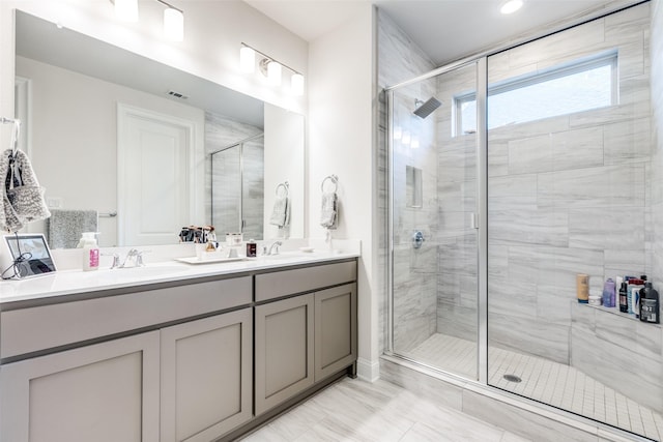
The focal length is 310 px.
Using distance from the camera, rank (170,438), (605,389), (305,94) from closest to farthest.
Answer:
1. (170,438)
2. (605,389)
3. (305,94)

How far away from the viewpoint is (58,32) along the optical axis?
1473 millimetres

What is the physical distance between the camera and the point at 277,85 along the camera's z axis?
241 centimetres

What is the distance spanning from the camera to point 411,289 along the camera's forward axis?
2.57 meters

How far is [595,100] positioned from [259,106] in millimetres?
2471

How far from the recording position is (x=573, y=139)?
2.38 meters

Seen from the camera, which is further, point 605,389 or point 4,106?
point 605,389

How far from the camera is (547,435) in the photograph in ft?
5.17

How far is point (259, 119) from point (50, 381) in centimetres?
189

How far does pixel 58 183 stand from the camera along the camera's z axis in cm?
147

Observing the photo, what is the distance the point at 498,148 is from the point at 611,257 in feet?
3.72

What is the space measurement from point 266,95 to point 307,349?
1848 millimetres

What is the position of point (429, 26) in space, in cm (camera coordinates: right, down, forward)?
(80, -160, 255)

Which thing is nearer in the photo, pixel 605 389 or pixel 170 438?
pixel 170 438

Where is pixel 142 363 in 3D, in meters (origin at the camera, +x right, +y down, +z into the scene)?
(-0.74, 0.56, 1.23)

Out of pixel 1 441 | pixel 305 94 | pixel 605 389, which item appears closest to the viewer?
pixel 1 441

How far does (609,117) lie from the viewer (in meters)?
2.21

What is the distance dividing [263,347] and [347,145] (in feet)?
5.06

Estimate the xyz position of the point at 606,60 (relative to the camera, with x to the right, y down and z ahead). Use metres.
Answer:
(1.97, -1.15, 2.23)

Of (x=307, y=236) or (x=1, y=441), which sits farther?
(x=307, y=236)

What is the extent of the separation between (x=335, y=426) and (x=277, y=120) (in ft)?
7.01

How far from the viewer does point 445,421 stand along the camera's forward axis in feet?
5.85

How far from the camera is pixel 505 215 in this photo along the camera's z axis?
260 cm
